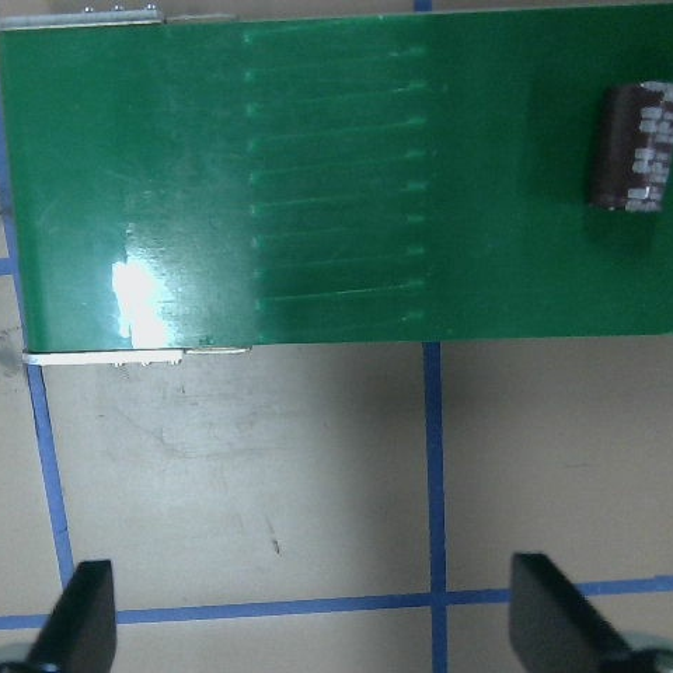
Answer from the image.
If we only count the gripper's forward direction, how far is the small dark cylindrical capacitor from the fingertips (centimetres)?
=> 14.4
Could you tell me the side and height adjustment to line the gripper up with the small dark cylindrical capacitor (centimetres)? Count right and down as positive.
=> (16.0, -14.2)
